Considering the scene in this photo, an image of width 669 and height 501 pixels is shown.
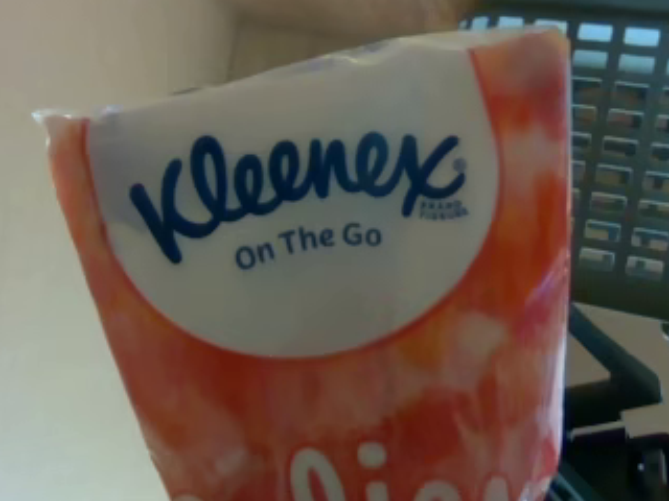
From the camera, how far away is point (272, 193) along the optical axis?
63mm

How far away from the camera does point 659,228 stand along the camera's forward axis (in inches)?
20.56

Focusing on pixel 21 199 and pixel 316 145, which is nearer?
pixel 316 145

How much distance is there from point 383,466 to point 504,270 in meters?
0.022

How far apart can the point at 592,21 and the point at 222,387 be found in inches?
22.54

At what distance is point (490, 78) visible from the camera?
0.208 feet

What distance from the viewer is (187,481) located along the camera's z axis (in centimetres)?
6.8

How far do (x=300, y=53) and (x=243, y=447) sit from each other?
947mm

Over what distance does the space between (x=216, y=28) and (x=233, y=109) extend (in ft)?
2.958

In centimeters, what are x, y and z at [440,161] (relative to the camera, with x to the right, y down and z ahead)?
(1.0, -0.8, 6.3)

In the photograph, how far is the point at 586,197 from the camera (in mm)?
543

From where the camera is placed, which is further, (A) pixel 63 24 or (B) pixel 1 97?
(A) pixel 63 24

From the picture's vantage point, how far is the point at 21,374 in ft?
2.078

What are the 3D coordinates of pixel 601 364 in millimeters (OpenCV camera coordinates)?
(126, 54, 316)

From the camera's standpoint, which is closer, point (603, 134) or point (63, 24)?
point (603, 134)

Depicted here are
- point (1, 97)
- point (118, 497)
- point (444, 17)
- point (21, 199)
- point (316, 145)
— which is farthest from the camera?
point (118, 497)

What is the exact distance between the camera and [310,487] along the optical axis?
0.215 ft

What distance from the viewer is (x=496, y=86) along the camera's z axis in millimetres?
64

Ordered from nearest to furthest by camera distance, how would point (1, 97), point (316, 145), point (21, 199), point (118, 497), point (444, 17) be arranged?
point (316, 145)
point (1, 97)
point (21, 199)
point (444, 17)
point (118, 497)

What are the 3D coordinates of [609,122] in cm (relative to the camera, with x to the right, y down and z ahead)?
(22.2, -10.4, 54.2)

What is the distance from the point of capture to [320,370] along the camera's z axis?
0.212ft

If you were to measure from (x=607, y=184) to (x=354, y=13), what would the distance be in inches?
16.19

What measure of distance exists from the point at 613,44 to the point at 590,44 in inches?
0.70
